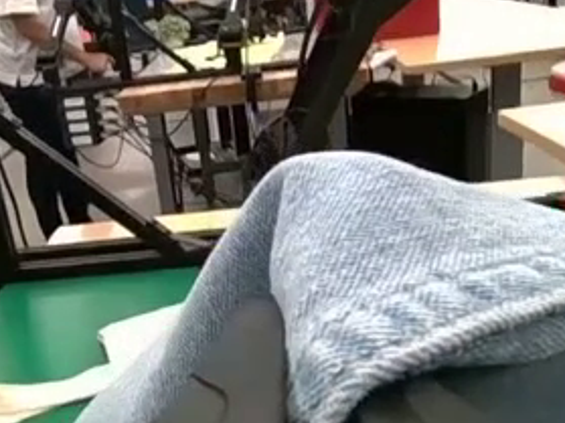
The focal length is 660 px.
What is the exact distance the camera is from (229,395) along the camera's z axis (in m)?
0.069

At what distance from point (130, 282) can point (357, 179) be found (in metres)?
0.712

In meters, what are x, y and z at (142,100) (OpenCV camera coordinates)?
(-0.492, -0.388, 2.251)

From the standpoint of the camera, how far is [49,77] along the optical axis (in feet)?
8.449

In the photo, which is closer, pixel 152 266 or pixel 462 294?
pixel 462 294

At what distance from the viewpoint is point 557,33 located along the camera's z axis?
7.503 feet

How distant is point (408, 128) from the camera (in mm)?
2854

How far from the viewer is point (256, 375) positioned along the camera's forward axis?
2.92 inches

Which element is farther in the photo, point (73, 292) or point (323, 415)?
point (73, 292)

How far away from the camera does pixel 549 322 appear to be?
9.2 cm

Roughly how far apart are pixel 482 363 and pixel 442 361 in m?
0.010

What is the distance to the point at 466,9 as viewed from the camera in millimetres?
3256

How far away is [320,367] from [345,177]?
4.5 centimetres

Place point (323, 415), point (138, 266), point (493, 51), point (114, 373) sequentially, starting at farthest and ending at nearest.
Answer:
point (493, 51) → point (138, 266) → point (114, 373) → point (323, 415)

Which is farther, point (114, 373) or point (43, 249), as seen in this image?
point (43, 249)

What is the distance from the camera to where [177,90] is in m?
2.245

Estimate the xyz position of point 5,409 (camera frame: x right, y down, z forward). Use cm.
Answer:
(-24.5, 17.5, 55.0)

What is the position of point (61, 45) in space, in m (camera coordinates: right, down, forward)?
(-0.883, -0.663, 2.534)

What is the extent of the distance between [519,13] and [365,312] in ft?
10.299

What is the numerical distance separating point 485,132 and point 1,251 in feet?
7.660

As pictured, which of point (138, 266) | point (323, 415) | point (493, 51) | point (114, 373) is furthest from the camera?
point (493, 51)

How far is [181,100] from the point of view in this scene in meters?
2.253

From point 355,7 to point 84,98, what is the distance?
2.209 m
